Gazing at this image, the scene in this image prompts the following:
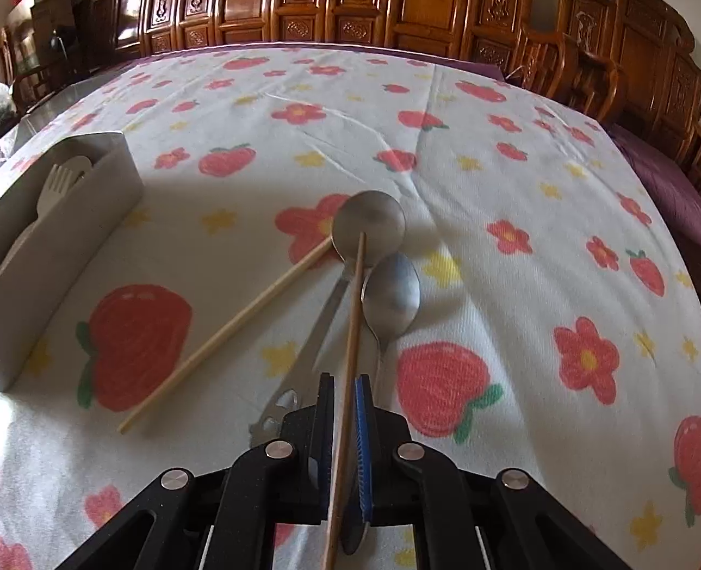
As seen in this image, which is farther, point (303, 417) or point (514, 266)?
point (514, 266)

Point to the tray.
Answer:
[36, 284]

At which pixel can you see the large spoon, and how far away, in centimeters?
[369,223], 19.4 centimeters

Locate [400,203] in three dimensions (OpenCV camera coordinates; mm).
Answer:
(35, -56, 226)

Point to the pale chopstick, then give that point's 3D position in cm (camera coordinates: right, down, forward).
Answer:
[226,332], at (-6.2, 2.3, 15.9)

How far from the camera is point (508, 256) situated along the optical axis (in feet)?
0.664

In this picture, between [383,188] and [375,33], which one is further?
[375,33]

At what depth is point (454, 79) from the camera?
1.429 ft

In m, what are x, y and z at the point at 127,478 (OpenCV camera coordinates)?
(-0.102, 0.087, 0.109)

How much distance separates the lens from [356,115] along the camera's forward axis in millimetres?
315

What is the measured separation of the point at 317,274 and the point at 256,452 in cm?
12.1

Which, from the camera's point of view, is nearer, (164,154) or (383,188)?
(383,188)

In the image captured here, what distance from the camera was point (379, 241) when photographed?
0.193 metres

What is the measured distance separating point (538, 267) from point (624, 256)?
112 millimetres

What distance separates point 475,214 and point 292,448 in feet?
0.671

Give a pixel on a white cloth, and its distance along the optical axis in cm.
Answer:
(509, 186), 25.3 cm

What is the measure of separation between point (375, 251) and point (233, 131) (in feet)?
0.683

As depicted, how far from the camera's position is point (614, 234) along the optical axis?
23.3cm

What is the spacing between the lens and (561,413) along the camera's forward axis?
139mm

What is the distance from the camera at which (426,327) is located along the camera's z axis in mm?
168

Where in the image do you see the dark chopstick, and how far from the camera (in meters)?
(351,328), 0.162 meters

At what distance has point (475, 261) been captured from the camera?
7.77 inches
